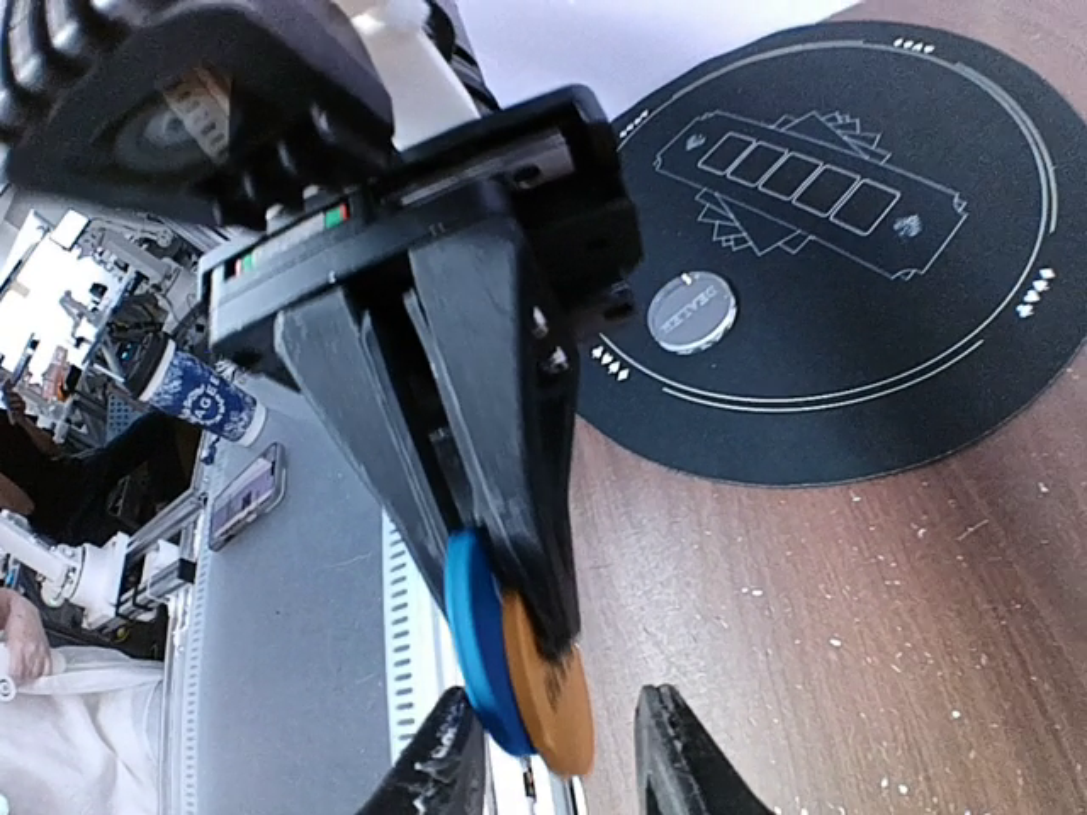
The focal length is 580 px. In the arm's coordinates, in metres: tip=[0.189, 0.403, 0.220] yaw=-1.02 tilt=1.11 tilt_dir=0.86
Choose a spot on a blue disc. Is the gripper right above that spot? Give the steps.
Blue disc: pixel (473, 637)
Going straight down, the gripper lands at: (560, 712)
Gap right in the picture ≈ -0.003 m
Gap up in the picture ≈ 0.012 m
Picture right, in the arm's axes = (cos(yaw), sin(yaw)) = (cos(-1.02), sin(-1.02)) = (0.523, -0.852)
Picture up, in the arm's axes = (-sin(yaw), cos(yaw)) = (0.852, 0.523)
Move = gap right · picture right + gap up · picture up = -0.003 · (0.523, -0.852) + 0.012 · (0.852, 0.523) = (0.009, 0.009) m
New position = tip + move = (0.189, 0.403) + (0.009, 0.009) = (0.198, 0.412) m
Distance to move = √(0.009² + 0.009²) = 0.013 m
Lined up (within 0.02 m)? 0.013 < 0.02, so yes
